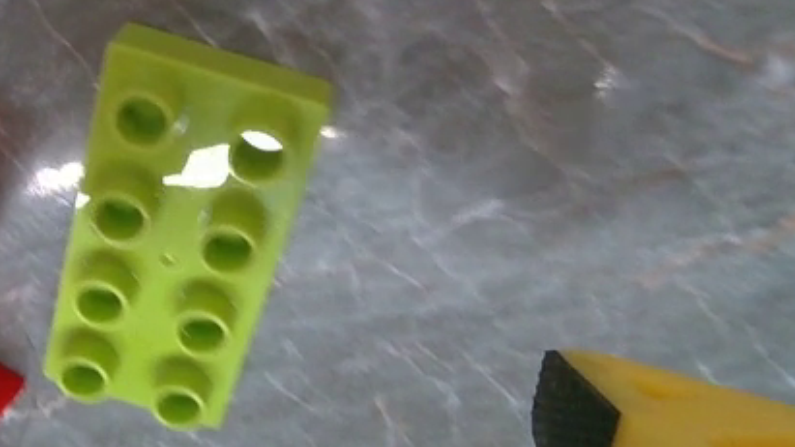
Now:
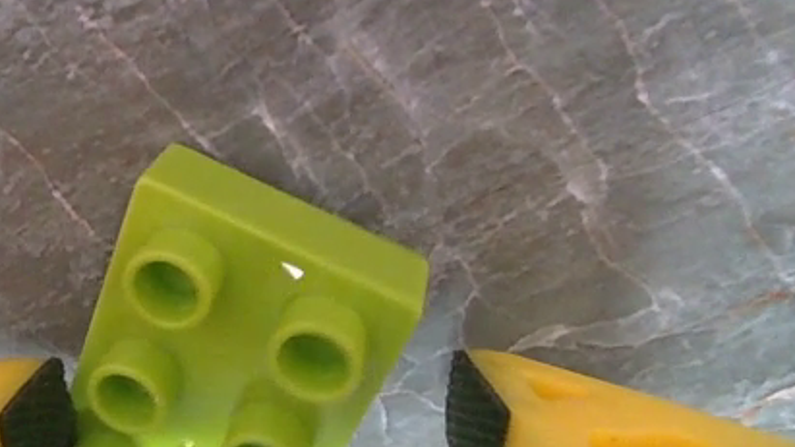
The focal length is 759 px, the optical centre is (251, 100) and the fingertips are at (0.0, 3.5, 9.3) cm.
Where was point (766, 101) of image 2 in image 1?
[645, 9]
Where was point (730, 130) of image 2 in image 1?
[618, 33]
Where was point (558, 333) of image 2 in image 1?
[492, 205]
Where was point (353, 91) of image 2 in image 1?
[326, 1]
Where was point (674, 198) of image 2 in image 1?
[578, 89]
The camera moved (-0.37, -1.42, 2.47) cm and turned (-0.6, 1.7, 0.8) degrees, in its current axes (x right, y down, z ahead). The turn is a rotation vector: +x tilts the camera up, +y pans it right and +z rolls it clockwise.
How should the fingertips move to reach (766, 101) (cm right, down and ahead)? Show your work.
Match in image 1: (645, 9)
Lens distortion: small
Corrected for the turn = (645, 9) rotated by (0.6, -1.7, -0.8) degrees = (616, -3)
Parallax in x = 616 - 766 = -150 px
Pixels from centre = 616 - 251 = 365 px
Depth = (focal length · move right - pixels from centre · move ahead) / parallax = (759 · (-0.37) - 365 · 2.47) / (-150) = (-280.83 - 901.55) / (-150) = -1182.38 / (-150) = 7.9 cm
Right of the camera = (x - centre x) · depth / focal length = (766 - 251) · 7.9 / 759 = 5.4 cm
Down from the camera = (y - centre y) · depth / focal length = (101 - 100) · 7.9 / 759 = 0.0 cm
Offset = (right, down, depth) - fingertips = (5.4, 0.0, 7.9) - (0.0, 3.5, 9.3) = (5.4, -3.5, -1.4) cm
Between the fingers? no
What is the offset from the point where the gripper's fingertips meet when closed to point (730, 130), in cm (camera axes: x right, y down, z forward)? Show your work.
Match in image 1: (618, 33)
Lens distortion: small
Corrected for the turn = (618, 33) rotated by (0.6, -1.7, -0.8) degrees = (590, 21)
Parallax in x = 590 - 730 = -140 px
Pixels from centre = 590 - 251 = 339 px
Depth = (focal length · move right - pixels from centre · move ahead) / parallax = (759 · (-0.37) - 339 · 2.47) / (-140) = (-280.83 - 837.33) / (-140) = -1118.16 / (-140) = 8.0 cm
Right of the camera = (x - centre x) · depth / focal length = (730 - 251) · 8.0 / 759 = 5.0 cm
Down from the camera = (y - centre y) · depth / focal length = (130 - 100) · 8.0 / 759 = 0.3 cm
Offset = (right, down, depth) - fingertips = (5.0, 0.3, 8.0) - (0.0, 3.5, 9.3) = (5.0, -3.2, -1.3) cm
Between the fingers? no
